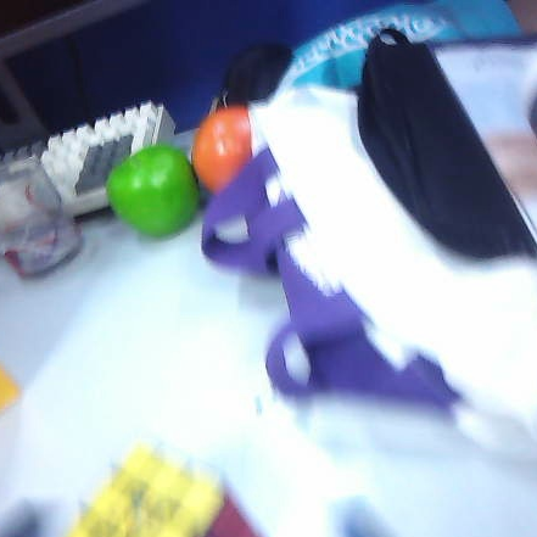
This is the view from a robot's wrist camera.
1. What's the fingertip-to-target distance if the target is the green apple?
0.397 meters
